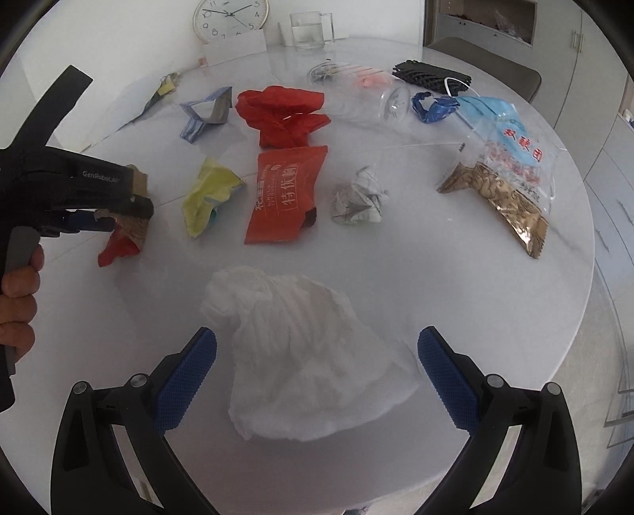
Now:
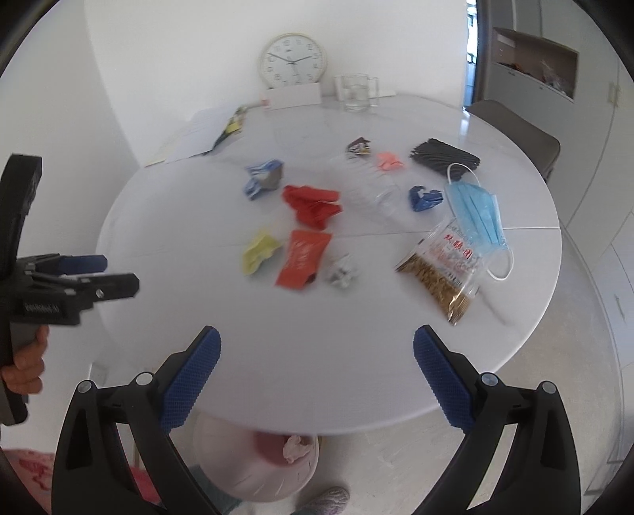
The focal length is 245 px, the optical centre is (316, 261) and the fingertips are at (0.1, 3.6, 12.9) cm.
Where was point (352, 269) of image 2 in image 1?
[380, 190]
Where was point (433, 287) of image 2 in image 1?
[505, 205]
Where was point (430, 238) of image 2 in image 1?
[478, 138]
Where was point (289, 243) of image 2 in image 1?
[256, 175]
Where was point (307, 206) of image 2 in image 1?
[277, 120]
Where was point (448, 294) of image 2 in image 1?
[526, 214]
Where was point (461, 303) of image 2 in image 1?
[540, 226]
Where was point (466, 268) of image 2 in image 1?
[542, 174]
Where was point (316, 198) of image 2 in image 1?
[290, 104]
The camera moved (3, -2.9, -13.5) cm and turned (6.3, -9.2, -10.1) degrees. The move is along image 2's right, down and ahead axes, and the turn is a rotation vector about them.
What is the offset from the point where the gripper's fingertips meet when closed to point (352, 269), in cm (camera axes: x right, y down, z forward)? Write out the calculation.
In image 1: (380, 190)
Lens distortion: small
Without the rotation = (380, 190) rotated by (-6.3, 9.2, 10.1) degrees = (432, 231)
Parallax in x = 432 - 352 = 80 px
Pixels from centre = 432 - 316 = 116 px
Depth = (focal length * move right - pixels from centre * move ahead) / parallax = (245 * 3 - 116 * (-13.5)) / 80 = (735 - (-1566)) / 80 = 2301 / 80 = 28.8 cm
Right of the camera = (x - centre x) * depth / focal length = (352 - 316) * 28.8 / 245 = 4.2 cm
Down from the camera = (y - centre y) * depth / focal length = (269 - 261) * 28.8 / 245 = 0.9 cm
From the fingertips = (right, down, depth) - fingertips = (4.2, 0.9, 28.8) - (0.1, 3.6, 12.9) = (4.1, -2.7, 15.9) cm
Would the fingertips close on that exact spot? no
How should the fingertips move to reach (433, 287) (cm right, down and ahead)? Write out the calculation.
In image 1: (505, 205)
Lens distortion: too large to triangulate
Estimated depth ~ 24.7 cm
Right of the camera ~ 12.9 cm
Down from the camera ~ 2.8 cm
From the fingertips = (right, down, depth) - fingertips = (12.9, 2.8, 24.7) - (0.1, 3.6, 12.9) = (12.8, -0.8, 11.8) cm
Would the fingertips close on that exact spot? no
